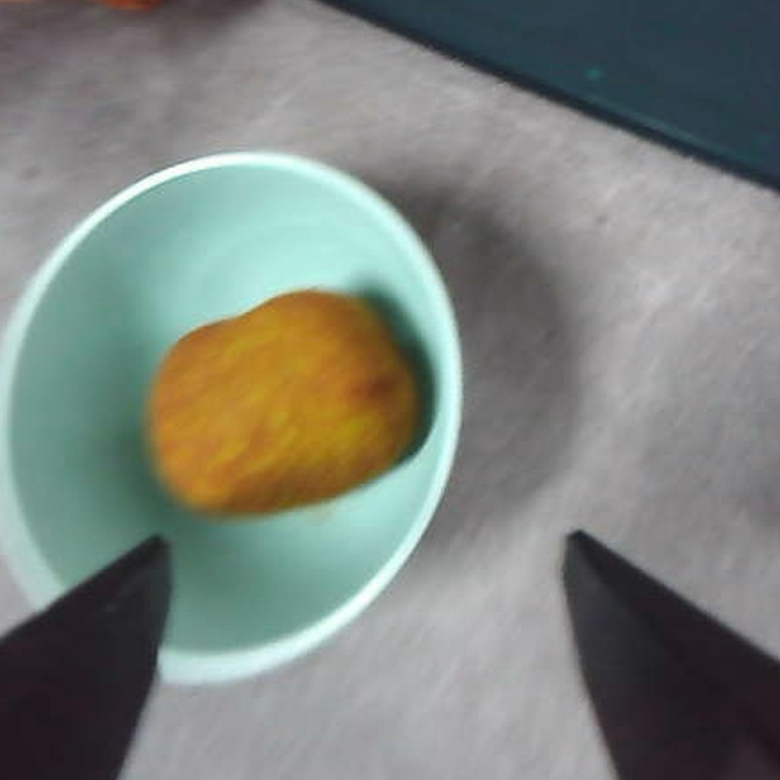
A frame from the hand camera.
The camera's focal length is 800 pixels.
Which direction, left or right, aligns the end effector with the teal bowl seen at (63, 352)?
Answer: left
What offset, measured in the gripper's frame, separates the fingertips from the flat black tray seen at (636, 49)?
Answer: 3.0 in right, 2.9 in up, 5.4 in forward
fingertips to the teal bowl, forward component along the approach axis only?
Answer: 3.9 in
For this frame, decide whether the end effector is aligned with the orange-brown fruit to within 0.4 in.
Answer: no
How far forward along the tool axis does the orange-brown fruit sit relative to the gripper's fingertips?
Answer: 2.9 in
